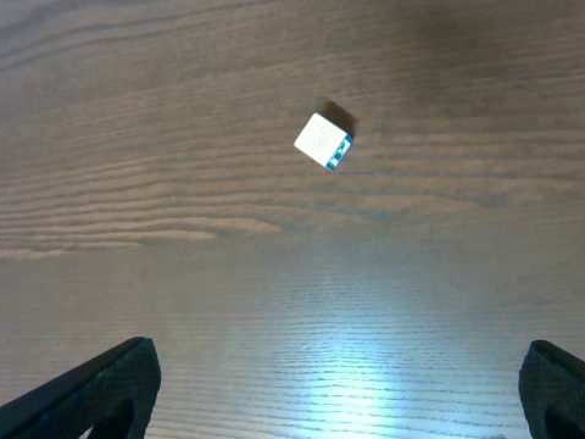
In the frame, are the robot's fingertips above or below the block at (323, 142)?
The robot's fingertips appear below the block at (323, 142) in the frame.
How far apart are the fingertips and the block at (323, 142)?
I'd put it at 22.2cm.
